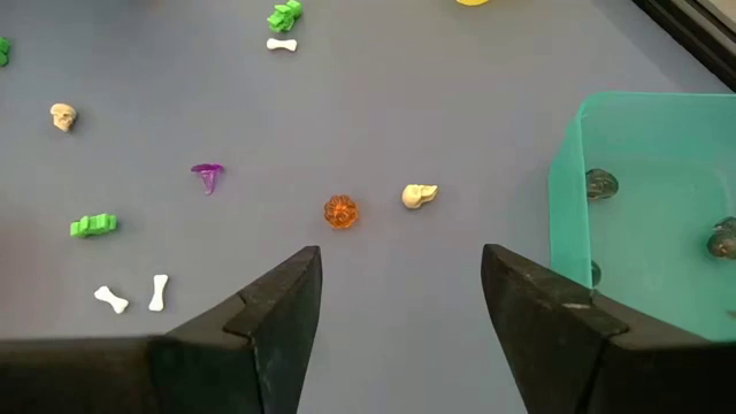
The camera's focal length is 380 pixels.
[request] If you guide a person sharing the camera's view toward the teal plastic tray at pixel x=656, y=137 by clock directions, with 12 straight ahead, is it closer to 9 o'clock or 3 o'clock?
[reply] 3 o'clock
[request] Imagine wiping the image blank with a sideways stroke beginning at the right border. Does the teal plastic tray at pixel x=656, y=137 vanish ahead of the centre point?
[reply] Yes
